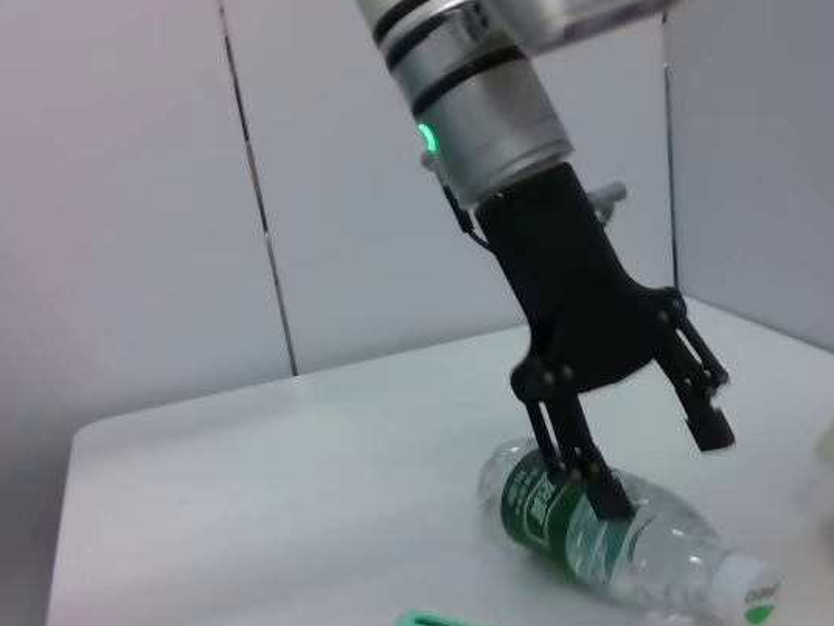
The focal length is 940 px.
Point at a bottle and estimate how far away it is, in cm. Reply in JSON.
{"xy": [631, 536], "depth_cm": 45.6}
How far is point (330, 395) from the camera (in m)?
0.823
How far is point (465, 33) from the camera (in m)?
0.388
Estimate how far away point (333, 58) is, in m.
0.818
